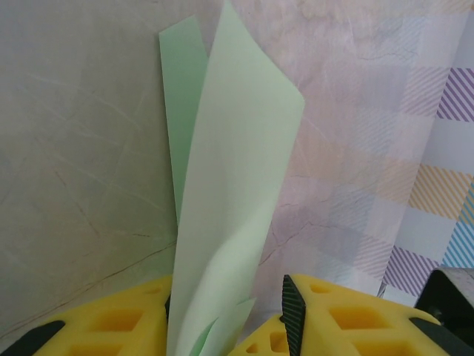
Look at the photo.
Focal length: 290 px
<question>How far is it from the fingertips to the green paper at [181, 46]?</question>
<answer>7.7 centimeters.</answer>
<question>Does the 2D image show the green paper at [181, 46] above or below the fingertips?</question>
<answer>Above.</answer>
